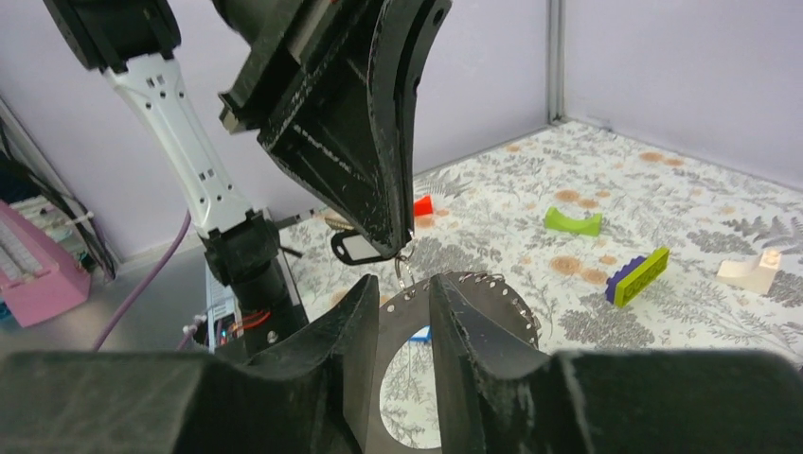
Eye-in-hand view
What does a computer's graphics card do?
It processes and produces the images shown on the screen.
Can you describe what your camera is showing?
I can see a robot arm and dark gripper parts over a table with a floral-patterned cover, where a grey cloth-like item and several small colourful objects are lying.
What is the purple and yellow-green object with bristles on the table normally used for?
It looks like a brush, which is normally used for scrubbing things clean.
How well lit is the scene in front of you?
Fairly bright and evenly lit.
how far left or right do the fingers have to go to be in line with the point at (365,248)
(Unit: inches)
left: 0.9
